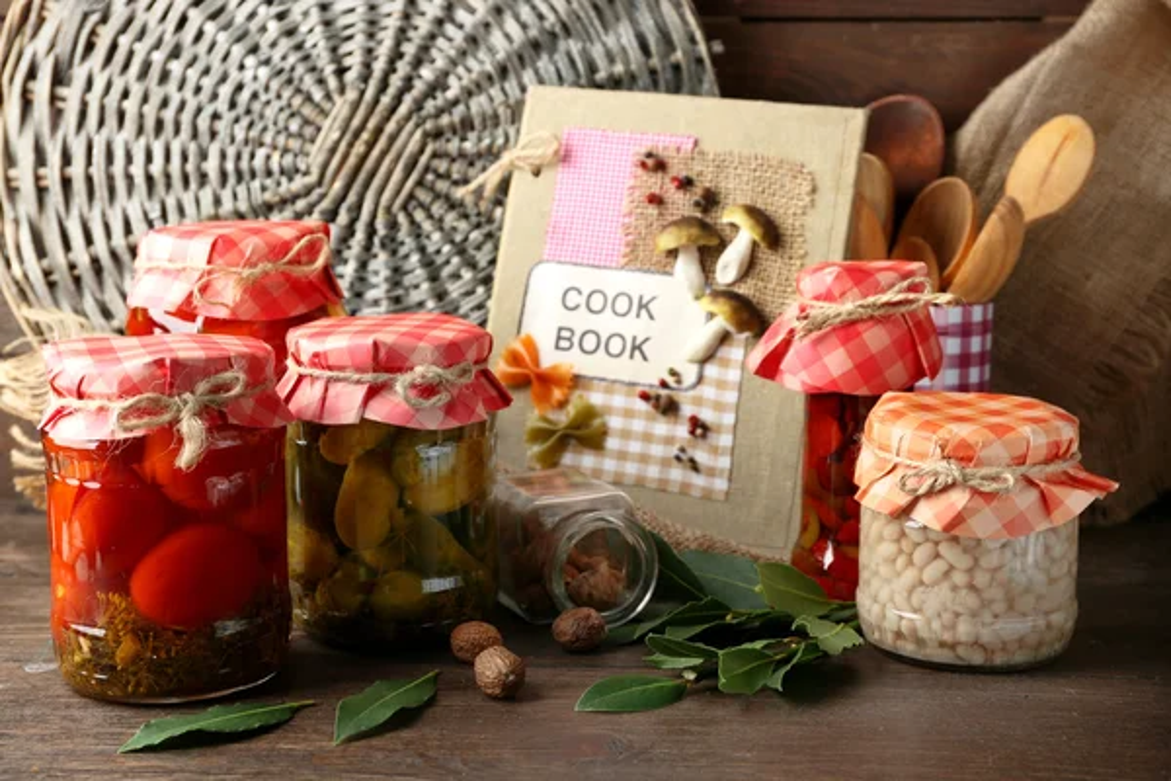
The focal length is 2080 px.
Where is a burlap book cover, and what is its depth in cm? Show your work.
Location: (648, 311)
Endpoints: (660, 96), (680, 522)
Apparent size = sqrt((680 - 660)**2 + (522 - 96)**2) = 426 px
Physical size ~ 21.9 cm
Depth = focal length * physical size / apparent size = 2080 * 21.9 / 426 = 106.9 cm
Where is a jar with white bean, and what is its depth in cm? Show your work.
Location: (970, 528)
Endpoints: (970, 393), (970, 668)
Apparent size = 668 - 393 = 275 px
Physical size ~ 11.5 cm
Depth = focal length * physical size / apparent size = 2080 * 11.5 / 275 = 87.0 cm
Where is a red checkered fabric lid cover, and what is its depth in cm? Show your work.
Location: (974, 448)
Endpoints: (863, 448), (1117, 485)
Apparent size = sqrt((1117 - 863)**2 + (485 - 448)**2) = 257 px
Physical size ~ 10.6 cm
Depth = focal length * physical size / apparent size = 2080 * 10.6 / 257 = 85.8 cm
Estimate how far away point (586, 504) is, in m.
0.957
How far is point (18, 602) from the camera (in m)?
1.003
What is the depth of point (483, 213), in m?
1.147
